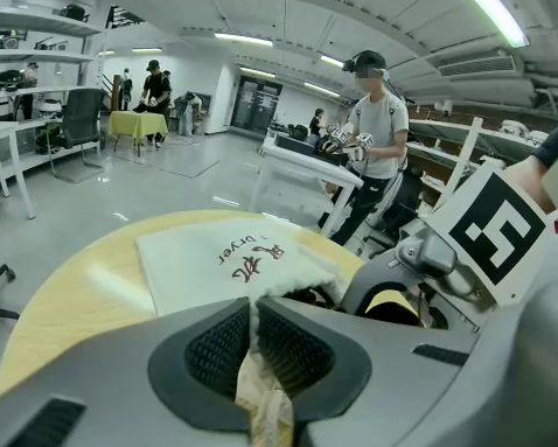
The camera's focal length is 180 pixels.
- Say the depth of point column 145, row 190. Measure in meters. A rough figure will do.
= 1.59
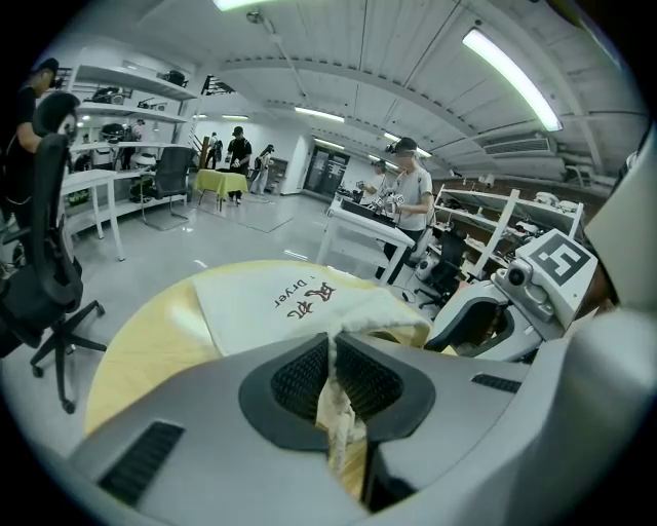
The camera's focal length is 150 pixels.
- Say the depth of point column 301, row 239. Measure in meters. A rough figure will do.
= 2.54
